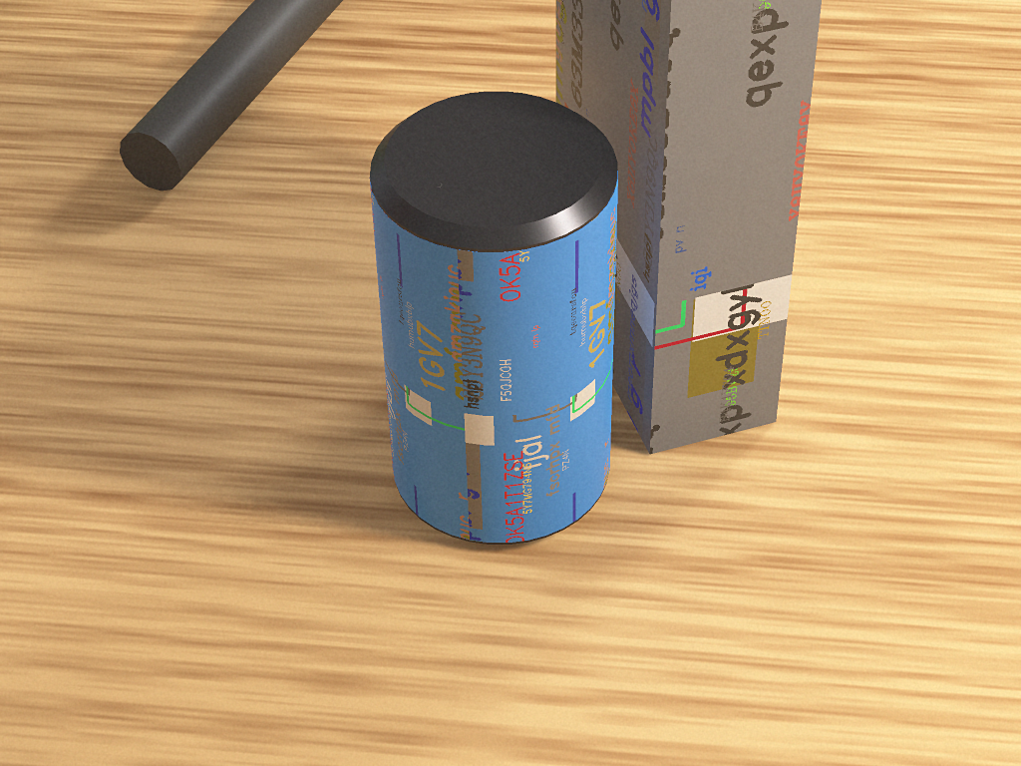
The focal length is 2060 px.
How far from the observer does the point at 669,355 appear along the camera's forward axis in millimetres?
606

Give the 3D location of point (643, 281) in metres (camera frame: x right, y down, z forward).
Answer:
(0.039, -0.029, 0.596)

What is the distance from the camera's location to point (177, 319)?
0.681 metres

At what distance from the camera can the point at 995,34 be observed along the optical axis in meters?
0.790

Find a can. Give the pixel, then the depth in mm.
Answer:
[497, 312], 539 mm

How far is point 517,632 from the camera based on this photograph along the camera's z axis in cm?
58.5

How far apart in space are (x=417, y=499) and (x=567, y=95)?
131 mm

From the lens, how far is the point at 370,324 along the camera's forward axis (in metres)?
0.678

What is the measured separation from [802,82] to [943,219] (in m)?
0.179

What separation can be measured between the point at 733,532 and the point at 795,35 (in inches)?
6.05

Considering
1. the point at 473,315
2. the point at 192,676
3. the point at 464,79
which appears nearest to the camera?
the point at 473,315

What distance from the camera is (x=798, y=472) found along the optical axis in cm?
62.8

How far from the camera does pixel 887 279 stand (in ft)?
2.264

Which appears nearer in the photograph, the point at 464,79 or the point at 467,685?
the point at 467,685

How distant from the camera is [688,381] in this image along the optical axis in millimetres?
616

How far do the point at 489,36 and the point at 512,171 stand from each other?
26.6 centimetres

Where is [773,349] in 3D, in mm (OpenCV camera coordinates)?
(79, -10, 619)

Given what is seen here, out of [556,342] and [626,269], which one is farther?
[626,269]
